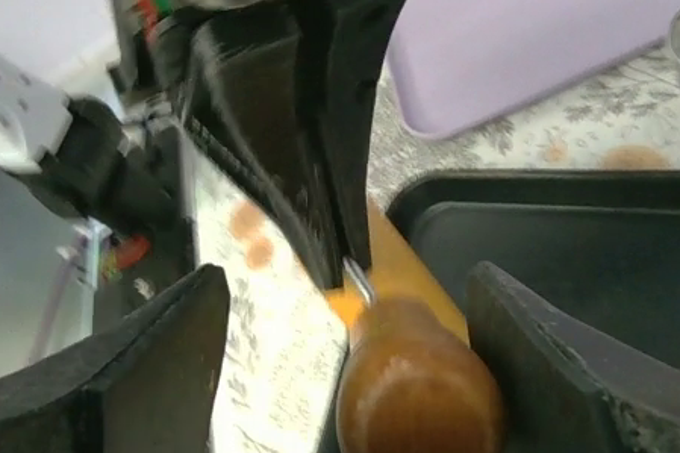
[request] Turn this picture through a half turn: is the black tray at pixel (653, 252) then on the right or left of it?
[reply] left
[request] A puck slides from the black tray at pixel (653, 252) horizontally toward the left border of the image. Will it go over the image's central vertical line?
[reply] yes
